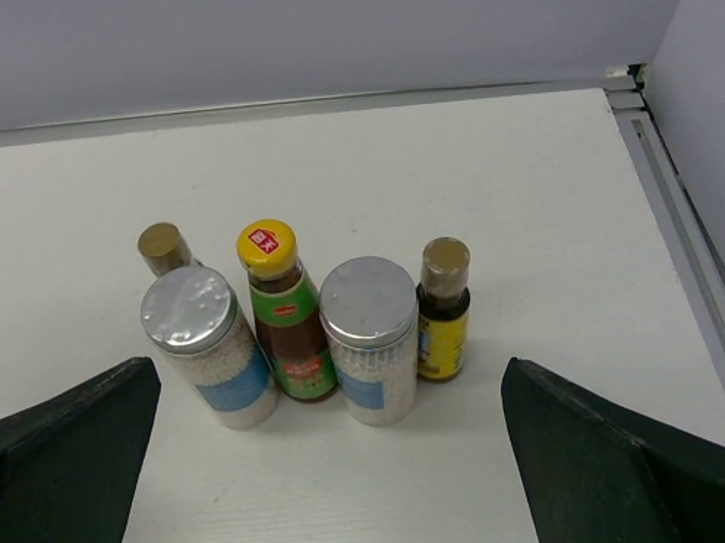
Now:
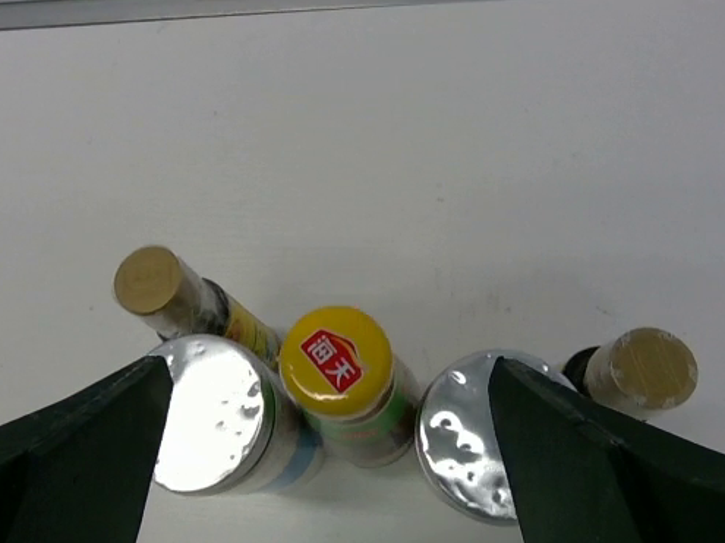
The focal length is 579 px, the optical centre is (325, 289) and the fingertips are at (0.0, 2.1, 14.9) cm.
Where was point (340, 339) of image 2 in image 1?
[268, 231]
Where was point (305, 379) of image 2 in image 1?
[249, 253]
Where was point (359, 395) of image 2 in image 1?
[277, 258]
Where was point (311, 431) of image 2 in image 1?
[262, 353]
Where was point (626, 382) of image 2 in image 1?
[432, 263]
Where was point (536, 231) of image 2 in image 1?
[419, 244]
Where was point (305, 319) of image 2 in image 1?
[249, 226]
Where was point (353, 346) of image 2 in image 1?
[275, 234]
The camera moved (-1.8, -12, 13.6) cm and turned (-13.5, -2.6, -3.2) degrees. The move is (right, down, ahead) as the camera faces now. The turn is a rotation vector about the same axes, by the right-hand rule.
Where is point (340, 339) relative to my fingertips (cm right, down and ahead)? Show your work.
Same point in image 1: (268, 231)
Lens distortion: small
With the camera's turn undone = (268, 231) rotated by (13.5, 2.6, 3.2) degrees = (300, 85)
Shift in y = 85 − 339 = -254 px
Pixels from centre = 85 − 289 = -204 px
Depth = (focal length × move down − pixels from centre × move ahead) / shift = (579 × (-12) − (-204) × 13.6) / (-254) = (-6948 − (-2774.4)) / (-254) = -4173.6 / (-254) = 16.4 cm
Right of the camera = (x − centre x) × depth / focal length = (340 − 325) × 16.4 / 579 = 0.4 cm
Down from the camera = (y − centre y) × depth / focal length = (339 − 289) × 16.4 / 579 = 1.4 cm
Offset = (right, down, depth) − fingertips = (0.4, 1.4, 16.4) − (0.0, 2.1, 14.9) = (0.4, -0.7, 1.5) cm
Between the fingers? no
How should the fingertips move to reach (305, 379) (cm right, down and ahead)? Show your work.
Same point in image 1: (249, 253)
Lens distortion: small
With the camera's turn undone = (249, 253) rotated by (13.5, 2.6, 3.2) degrees = (279, 108)
Shift in y = 108 − 379 = -271 px
Pixels from centre = 108 − 289 = -181 px
Depth = (focal length × move down − pixels from centre × move ahead) / shift = (579 × (-12) − (-181) × 13.6) / (-271) = (-6948 − (-2461.6)) / (-271) = -4486.4 / (-271) = 16.6 cm
Right of the camera = (x − centre x) × depth / focal length = (305 − 325) × 16.6 / 579 = -0.6 cm
Down from the camera = (y − centre y) × depth / focal length = (379 − 289) × 16.6 / 579 = 2.6 cm
Offset = (right, down, depth) − fingertips = (-0.6, 2.6, 16.6) − (0.0, 2.1, 14.9) = (-0.6, 0.5, 1.7) cm
Between the fingers? maybe
